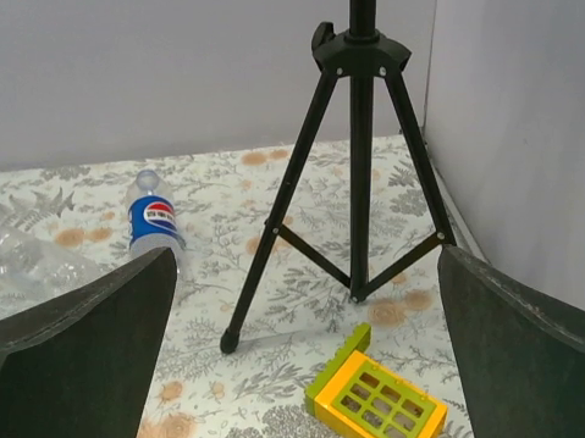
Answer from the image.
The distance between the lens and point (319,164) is 75.0 cm.
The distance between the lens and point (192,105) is 76.0 cm.
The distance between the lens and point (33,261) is 62.3 cm.
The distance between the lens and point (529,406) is 8.9 cm.
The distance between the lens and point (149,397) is 47.2 cm.
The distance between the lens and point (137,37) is 68.5 cm.
